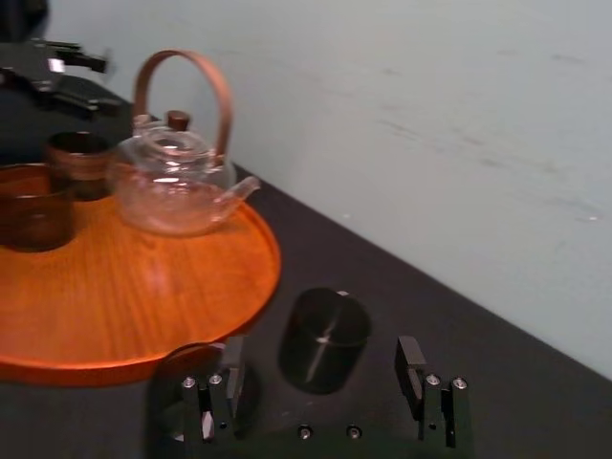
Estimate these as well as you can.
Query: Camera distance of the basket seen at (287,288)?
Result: This photo doesn't show any basket.
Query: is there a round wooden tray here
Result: yes
